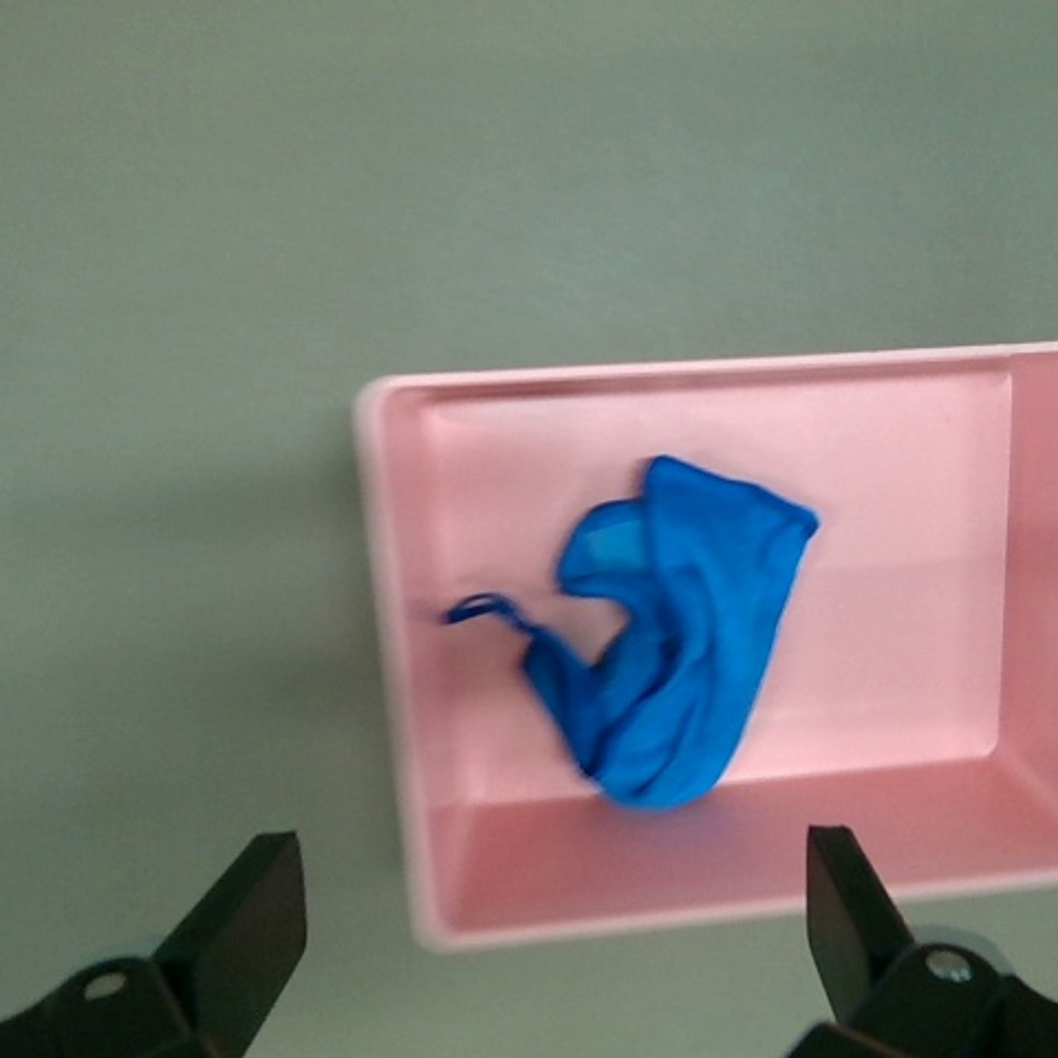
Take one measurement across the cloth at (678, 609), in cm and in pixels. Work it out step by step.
Actual size ≈ 16.4 cm
Endpoints: (556, 720), (796, 505)
Apparent size = √((796 - 556)² + (720 - 505)²) = 322 px
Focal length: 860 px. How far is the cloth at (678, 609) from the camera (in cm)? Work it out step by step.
Depth = focal length × actual size / apparent size = 860 × 16.4 / 322 = 43.8 cm
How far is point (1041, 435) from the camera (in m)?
0.417
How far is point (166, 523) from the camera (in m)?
0.414
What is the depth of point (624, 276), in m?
0.406
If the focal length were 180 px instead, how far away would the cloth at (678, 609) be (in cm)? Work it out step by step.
Depth = focal length × actual size / apparent size = 180 × 16.4 / 322 = 9.2 cm
